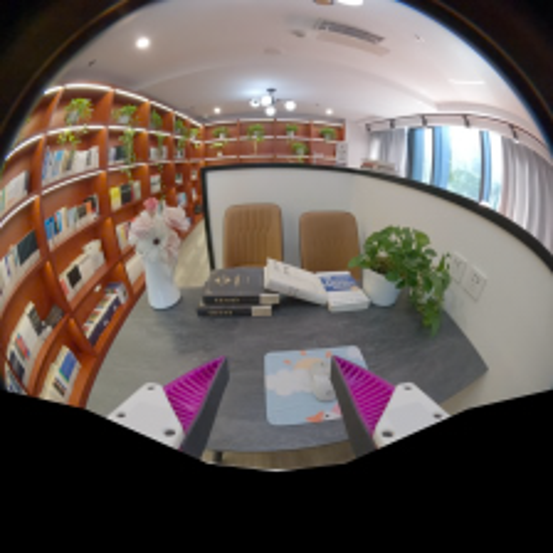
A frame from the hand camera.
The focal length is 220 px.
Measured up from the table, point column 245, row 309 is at 1 in.
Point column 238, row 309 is 1 in above the table.
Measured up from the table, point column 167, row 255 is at 8 in.
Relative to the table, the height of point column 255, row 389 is 0 in.
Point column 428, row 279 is 6 in above the table.
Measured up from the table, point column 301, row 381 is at 0 in.
